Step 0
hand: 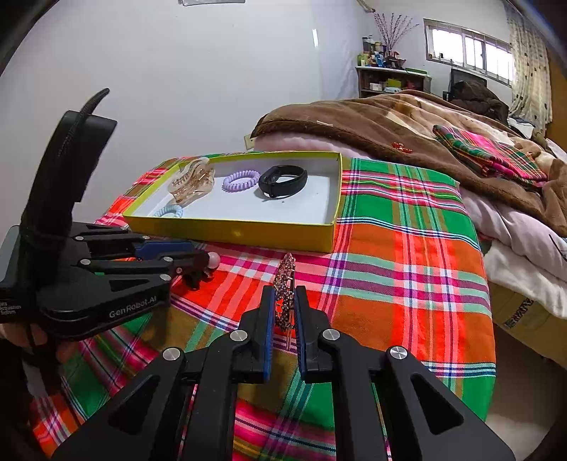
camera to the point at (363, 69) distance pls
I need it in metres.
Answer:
1.606 metres.
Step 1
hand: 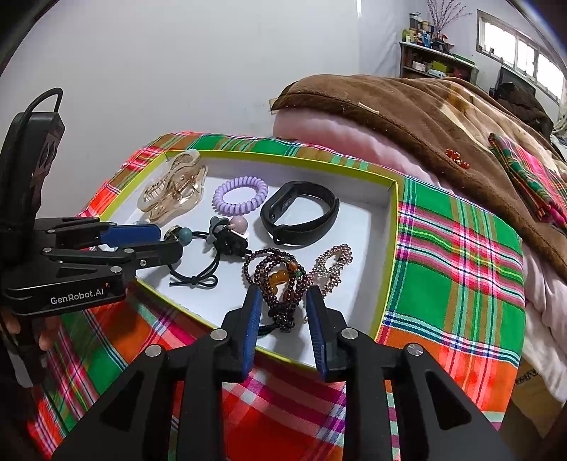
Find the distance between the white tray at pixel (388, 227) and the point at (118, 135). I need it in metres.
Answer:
0.955 metres.
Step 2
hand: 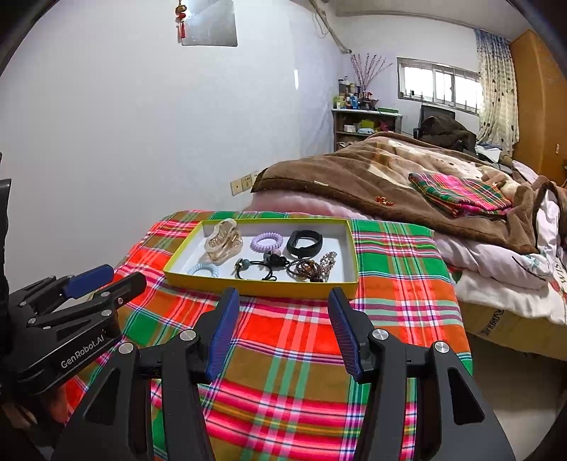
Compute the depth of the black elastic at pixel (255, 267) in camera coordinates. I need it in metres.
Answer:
0.331 metres.
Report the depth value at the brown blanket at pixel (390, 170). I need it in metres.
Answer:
0.726 metres.
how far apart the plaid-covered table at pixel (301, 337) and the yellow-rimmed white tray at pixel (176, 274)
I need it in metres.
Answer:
0.191 metres.
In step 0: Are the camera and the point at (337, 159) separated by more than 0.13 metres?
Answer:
Yep.
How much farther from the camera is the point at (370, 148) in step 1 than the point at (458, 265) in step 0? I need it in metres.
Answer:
0.146 metres.
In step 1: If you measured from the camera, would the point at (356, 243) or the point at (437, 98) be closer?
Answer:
The point at (356, 243).
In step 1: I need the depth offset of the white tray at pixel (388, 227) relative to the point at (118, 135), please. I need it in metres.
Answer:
-0.469 metres.
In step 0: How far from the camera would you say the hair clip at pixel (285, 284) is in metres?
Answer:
0.123 metres.
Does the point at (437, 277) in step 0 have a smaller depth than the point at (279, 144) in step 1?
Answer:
Yep.
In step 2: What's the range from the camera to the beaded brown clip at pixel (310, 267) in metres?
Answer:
0.313 metres.
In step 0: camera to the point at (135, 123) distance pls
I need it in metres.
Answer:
0.692 metres.
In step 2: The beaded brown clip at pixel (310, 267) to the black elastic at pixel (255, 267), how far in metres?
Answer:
0.084 metres.
